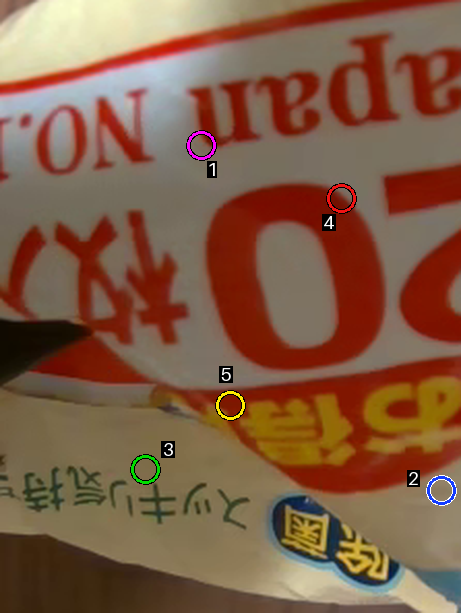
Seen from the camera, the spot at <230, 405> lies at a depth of 6.6 centimeters.
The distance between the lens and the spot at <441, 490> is 6.9 centimeters.
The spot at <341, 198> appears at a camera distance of 5.3 centimeters.
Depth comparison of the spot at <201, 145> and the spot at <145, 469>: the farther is the spot at <145, 469>.
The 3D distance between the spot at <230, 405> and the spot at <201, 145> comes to 2.6 centimeters.
